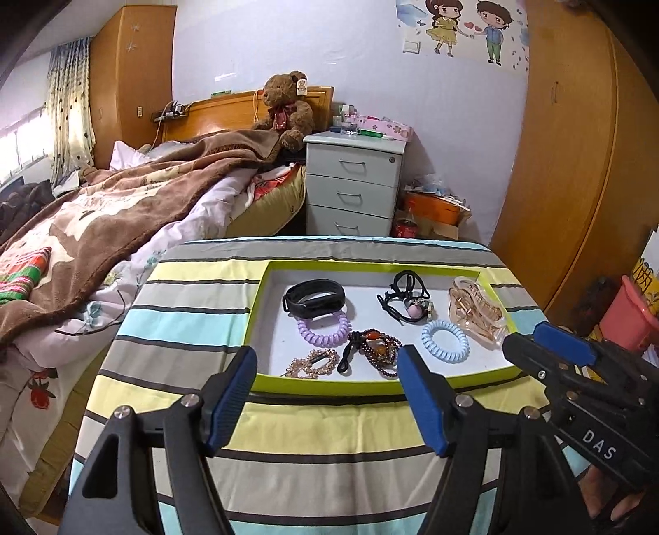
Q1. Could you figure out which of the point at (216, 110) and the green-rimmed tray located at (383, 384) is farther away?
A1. point at (216, 110)

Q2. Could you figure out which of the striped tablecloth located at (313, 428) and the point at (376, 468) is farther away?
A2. striped tablecloth located at (313, 428)

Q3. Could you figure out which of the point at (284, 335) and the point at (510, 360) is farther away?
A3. point at (284, 335)

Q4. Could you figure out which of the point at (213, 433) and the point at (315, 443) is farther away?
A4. point at (315, 443)

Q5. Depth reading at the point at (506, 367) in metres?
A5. 0.181

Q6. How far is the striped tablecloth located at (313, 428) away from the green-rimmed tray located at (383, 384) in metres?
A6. 0.065

